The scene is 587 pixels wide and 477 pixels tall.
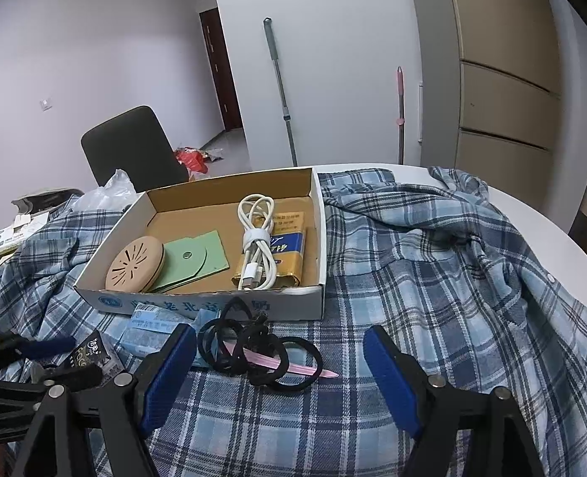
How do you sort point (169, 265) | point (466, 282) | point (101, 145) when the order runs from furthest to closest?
point (101, 145) > point (169, 265) > point (466, 282)

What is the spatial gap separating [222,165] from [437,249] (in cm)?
272.2

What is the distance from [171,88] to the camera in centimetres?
240.7

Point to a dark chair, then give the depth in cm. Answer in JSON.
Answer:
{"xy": [132, 147], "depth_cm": 86.7}

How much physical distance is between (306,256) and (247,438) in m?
0.17

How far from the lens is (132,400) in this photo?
56 millimetres

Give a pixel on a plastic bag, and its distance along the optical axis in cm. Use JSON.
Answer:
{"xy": [103, 197], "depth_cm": 35.4}

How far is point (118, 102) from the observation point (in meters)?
1.65

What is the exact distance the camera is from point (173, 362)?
7.7 cm

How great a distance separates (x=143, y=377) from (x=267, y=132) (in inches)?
54.45

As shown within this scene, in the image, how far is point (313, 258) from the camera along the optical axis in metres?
0.24

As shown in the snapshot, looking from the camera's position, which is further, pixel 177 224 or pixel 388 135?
pixel 388 135

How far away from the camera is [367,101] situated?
1.13m

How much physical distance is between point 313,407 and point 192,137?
11.209 ft

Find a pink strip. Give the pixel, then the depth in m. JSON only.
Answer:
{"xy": [275, 362], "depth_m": 0.157}

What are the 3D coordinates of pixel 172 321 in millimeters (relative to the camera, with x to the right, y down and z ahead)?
(-85, 58, 162)

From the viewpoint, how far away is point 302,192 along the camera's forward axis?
0.32 m

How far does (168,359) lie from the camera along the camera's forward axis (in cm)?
7.5

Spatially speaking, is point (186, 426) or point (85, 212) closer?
point (186, 426)

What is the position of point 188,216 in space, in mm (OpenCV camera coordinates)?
(-139, -31, 324)
